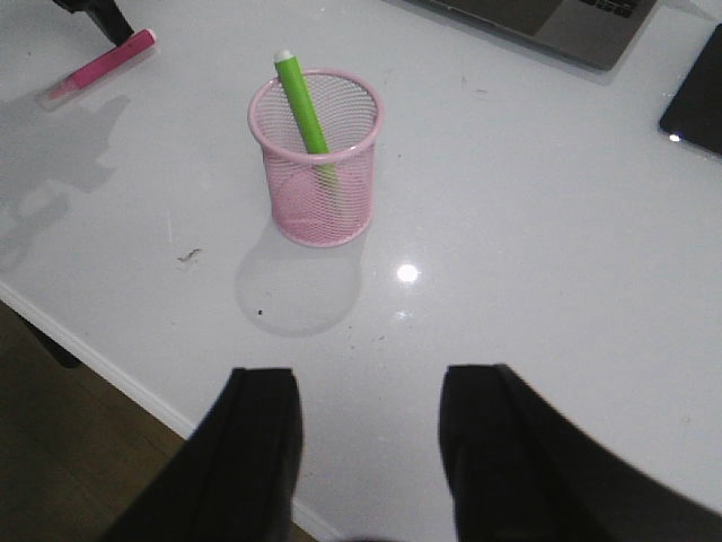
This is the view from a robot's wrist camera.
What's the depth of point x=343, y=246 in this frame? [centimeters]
about 42.6 centimetres
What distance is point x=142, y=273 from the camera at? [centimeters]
about 41.0 centimetres
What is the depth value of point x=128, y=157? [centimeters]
about 47.6 centimetres
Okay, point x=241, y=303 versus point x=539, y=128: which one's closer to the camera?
point x=241, y=303
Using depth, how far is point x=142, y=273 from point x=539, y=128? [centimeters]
about 36.0 centimetres
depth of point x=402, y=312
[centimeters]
about 39.4 centimetres
